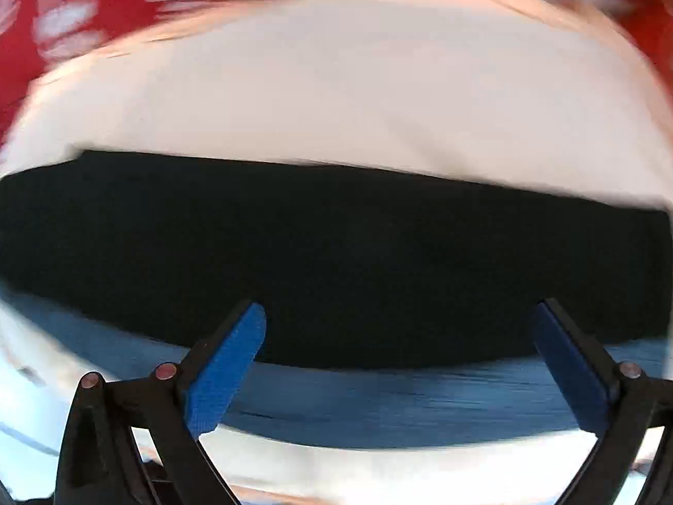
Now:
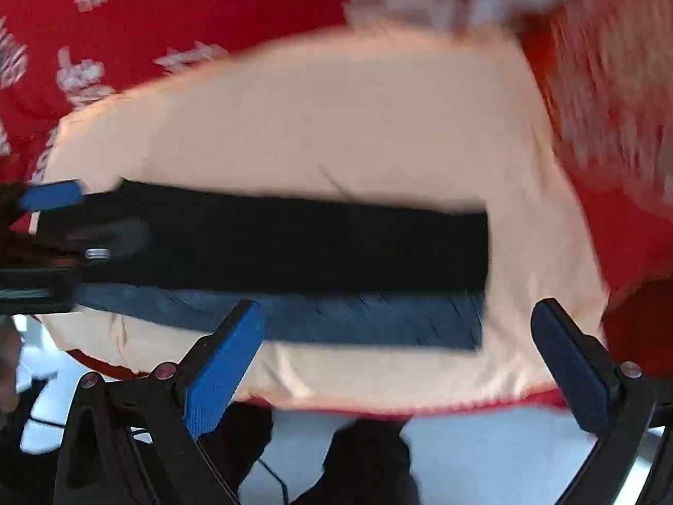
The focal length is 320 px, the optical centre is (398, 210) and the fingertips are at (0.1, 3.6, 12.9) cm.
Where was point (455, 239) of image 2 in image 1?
[624, 245]
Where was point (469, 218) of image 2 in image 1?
[644, 216]
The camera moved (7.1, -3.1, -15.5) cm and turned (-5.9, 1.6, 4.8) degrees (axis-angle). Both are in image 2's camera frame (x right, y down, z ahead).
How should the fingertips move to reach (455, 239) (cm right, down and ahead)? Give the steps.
Same point in image 1: (624, 245)
Lens distortion: too large to triangulate
Depth by eye ≈ 32.0 cm
Right of the camera = (x - centre x) × depth / focal length = (455 - 398) × 32.0 / 320 = 5.7 cm
Down from the camera = (y - centre y) × depth / focal length = (239 - 210) × 32.0 / 320 = 2.9 cm
Offset = (right, down, depth) - fingertips = (5.7, 2.9, 32.0) - (0.1, 3.6, 12.9) = (5.6, -0.7, 19.1) cm
Would the fingertips close on that exact spot? no
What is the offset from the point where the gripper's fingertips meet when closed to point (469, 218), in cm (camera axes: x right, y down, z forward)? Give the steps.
Same point in image 1: (644, 216)
Lens distortion: too large to triangulate
Depth by eye ≈ 32.6 cm
Right of the camera ≈ 7.4 cm
Down from the camera ≈ 0.8 cm
Offset = (right, down, depth) - fingertips = (7.4, 0.8, 32.6) - (0.1, 3.6, 12.9) = (7.3, -2.8, 19.7) cm
Would the fingertips close on that exact spot? no
